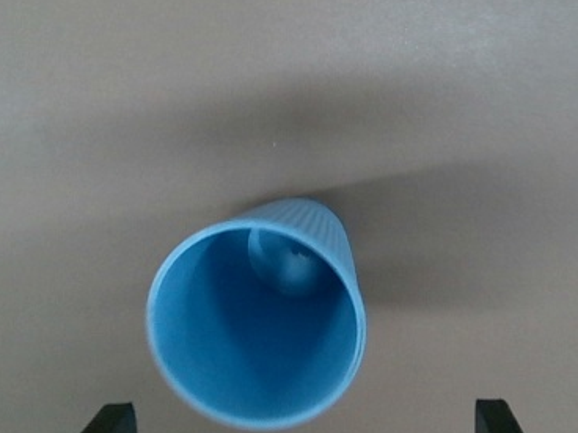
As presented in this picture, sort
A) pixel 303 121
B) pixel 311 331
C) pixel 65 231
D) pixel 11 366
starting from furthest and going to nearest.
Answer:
pixel 11 366 → pixel 65 231 → pixel 303 121 → pixel 311 331

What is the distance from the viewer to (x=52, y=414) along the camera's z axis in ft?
1.279

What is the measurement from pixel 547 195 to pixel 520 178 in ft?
0.057

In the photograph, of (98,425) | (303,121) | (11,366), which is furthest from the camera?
(11,366)

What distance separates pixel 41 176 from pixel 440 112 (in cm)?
22.3

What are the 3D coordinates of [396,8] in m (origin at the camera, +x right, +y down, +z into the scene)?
(0.055, -0.106, 0.301)

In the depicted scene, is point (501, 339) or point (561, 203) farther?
point (501, 339)

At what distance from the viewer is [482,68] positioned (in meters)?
0.302

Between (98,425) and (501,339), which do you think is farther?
(501,339)

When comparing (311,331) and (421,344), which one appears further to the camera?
(421,344)

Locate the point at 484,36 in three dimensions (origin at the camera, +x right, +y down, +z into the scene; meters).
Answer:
(0.099, -0.092, 0.298)

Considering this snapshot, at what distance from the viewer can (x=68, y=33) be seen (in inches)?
13.01

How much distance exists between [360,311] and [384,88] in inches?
5.20

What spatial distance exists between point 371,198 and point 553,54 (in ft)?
0.394

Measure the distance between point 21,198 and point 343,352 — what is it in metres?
0.213

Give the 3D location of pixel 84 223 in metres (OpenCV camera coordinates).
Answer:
(-0.115, 0.004, 0.356)

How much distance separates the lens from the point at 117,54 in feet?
1.081

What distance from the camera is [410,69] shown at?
307 mm

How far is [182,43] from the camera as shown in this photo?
12.70 inches

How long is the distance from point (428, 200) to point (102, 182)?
0.180 meters

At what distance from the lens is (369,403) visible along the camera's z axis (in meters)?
0.357

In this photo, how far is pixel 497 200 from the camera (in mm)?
317

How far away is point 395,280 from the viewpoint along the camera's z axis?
0.337 meters
